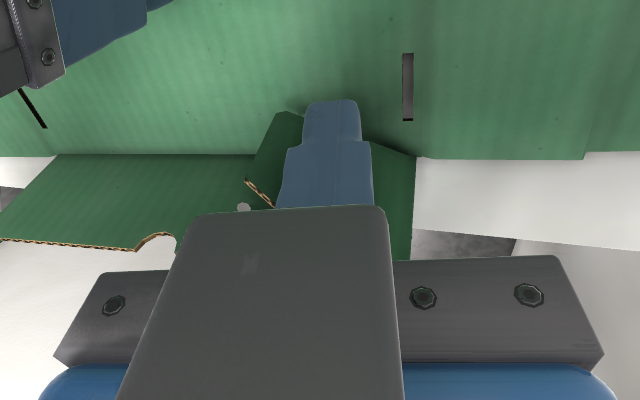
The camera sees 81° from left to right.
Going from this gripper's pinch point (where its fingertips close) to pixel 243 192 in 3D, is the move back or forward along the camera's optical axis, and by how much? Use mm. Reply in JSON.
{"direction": "forward", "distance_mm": 32}

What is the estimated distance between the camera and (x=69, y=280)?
55.74 inches

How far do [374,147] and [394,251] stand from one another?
56 millimetres

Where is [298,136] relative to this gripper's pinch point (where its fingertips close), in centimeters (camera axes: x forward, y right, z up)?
(1.4, -1.6, 0.0)

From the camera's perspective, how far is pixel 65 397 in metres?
0.06

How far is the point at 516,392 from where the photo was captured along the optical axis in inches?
2.12

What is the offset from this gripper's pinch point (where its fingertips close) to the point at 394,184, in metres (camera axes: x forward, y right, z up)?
(0.012, 0.027, -0.022)

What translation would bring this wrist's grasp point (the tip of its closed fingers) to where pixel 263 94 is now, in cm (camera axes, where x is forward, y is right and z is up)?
(2.7, -3.4, 2.3)

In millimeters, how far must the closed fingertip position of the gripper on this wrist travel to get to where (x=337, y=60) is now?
33

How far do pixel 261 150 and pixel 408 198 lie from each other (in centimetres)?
6.7

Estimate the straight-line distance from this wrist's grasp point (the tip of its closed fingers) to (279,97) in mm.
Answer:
42

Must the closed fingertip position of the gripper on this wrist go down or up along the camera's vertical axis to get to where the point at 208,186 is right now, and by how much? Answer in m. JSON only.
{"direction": "down", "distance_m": 0.022}

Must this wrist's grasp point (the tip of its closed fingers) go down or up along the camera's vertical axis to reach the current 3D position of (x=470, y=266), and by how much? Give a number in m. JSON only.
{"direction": "down", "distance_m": 0.041}

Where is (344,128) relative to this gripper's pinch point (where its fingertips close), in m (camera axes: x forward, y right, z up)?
(-0.026, 0.002, -0.004)

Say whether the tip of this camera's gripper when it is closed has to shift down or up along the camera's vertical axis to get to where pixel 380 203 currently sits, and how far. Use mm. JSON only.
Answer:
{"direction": "down", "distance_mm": 30}

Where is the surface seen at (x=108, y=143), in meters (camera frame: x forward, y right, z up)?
(0.229, -0.128, 0.034)

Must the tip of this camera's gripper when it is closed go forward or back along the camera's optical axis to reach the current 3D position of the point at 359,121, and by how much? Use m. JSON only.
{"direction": "back", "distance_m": 0.018}

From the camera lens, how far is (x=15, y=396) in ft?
3.56

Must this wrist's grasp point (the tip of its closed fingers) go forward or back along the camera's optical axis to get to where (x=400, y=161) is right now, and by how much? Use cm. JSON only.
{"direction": "forward", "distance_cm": 2.3}

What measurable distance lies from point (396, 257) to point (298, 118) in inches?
3.12
